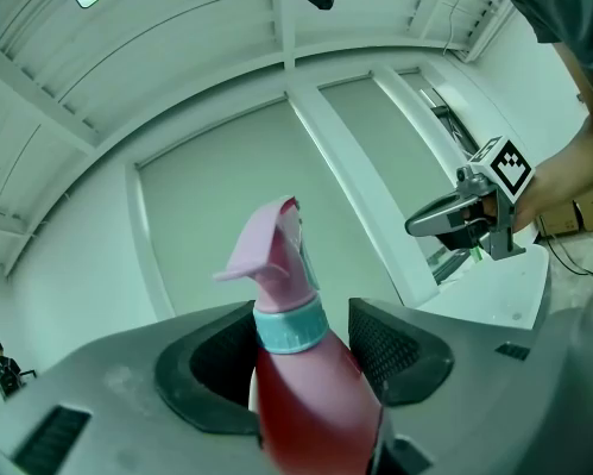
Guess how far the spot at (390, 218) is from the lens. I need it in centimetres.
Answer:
I'd say 109.6 centimetres.
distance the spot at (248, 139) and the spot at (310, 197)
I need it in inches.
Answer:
That's roughly 27.8 inches.
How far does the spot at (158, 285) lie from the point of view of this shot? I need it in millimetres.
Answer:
Somewhere near 1133 millimetres.
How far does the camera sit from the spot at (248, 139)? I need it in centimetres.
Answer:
It's about 130.6 centimetres away.
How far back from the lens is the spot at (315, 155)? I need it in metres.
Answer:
Close to 1.304 metres.
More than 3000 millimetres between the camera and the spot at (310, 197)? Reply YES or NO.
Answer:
NO
